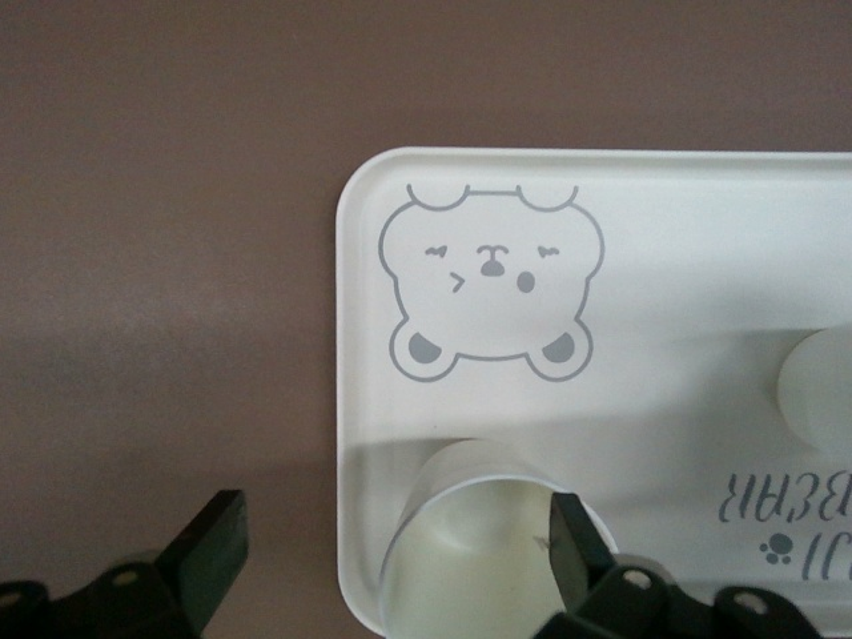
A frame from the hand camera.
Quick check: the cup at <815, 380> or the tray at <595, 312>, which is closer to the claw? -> My pick is the tray.
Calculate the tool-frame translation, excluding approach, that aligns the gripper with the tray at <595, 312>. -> Move 0.087 m to the right and 0.062 m up.
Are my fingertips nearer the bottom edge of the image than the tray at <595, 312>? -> Yes.
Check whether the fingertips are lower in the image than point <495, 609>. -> No.
